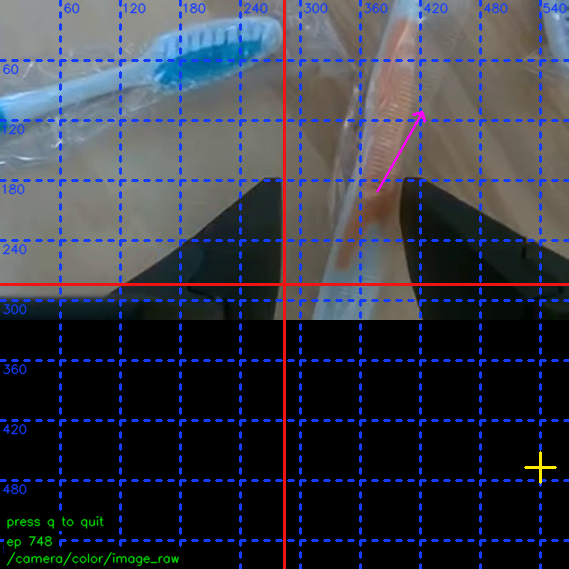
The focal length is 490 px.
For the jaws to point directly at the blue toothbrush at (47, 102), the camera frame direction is up.
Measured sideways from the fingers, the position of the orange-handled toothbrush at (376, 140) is 0.7 centimetres to the right.
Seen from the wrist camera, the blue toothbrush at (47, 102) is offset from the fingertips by 7.1 centimetres to the left.
